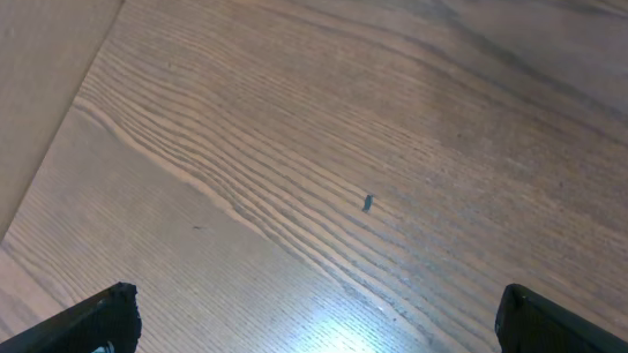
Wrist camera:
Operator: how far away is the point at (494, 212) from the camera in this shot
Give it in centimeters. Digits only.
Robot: 29.0
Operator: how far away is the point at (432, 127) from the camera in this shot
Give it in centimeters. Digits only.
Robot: 31.2
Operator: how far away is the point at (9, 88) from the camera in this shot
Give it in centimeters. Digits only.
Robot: 37.5
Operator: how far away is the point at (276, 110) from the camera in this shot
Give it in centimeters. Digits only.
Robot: 35.7
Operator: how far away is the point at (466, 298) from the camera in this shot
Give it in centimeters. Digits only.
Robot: 28.8
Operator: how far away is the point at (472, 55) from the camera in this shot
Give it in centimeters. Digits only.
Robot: 30.9
